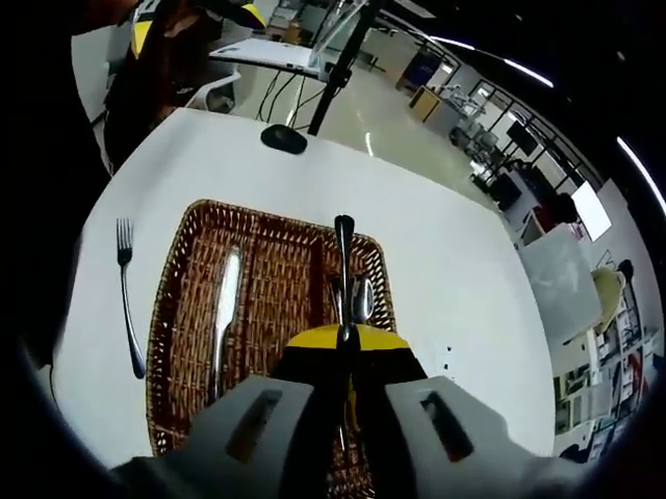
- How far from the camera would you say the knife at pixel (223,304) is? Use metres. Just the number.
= 0.209
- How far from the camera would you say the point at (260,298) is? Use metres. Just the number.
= 0.233
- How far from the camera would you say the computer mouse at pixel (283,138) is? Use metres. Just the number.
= 0.405
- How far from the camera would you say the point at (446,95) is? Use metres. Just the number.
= 4.298
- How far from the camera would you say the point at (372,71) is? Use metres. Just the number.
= 5.090
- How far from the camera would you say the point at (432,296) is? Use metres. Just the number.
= 0.353
